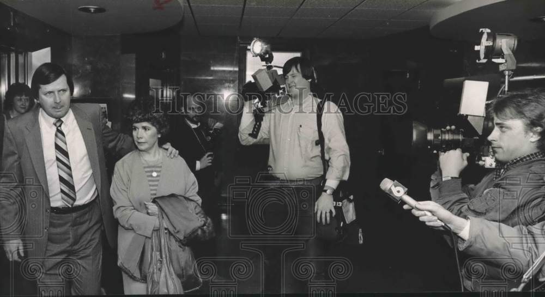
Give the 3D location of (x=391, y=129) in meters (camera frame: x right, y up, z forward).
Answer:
(0.82, 0.13, 3.49)

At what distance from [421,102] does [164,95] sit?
1.71m

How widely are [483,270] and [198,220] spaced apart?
179 cm

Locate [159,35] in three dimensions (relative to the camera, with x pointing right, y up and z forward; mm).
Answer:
(-750, 751, 3371)

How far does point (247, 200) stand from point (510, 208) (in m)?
1.59

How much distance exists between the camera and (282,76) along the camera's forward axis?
336 centimetres

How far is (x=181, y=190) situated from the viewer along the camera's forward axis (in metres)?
3.18

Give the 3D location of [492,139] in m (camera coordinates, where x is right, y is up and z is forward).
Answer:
(1.23, 0.05, 2.84)

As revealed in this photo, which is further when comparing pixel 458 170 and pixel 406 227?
pixel 406 227

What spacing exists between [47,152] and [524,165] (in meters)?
2.65

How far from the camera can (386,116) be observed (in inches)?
136

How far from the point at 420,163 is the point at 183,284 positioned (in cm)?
174

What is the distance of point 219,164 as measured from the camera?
134 inches

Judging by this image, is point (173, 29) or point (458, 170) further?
point (173, 29)

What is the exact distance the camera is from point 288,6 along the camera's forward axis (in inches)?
131

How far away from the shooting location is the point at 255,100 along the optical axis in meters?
3.40

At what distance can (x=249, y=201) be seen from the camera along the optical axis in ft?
11.1

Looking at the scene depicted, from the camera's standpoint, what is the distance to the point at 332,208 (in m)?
3.25

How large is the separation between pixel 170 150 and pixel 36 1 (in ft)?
3.86

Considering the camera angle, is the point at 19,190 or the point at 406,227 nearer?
the point at 19,190

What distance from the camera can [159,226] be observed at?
3.10m
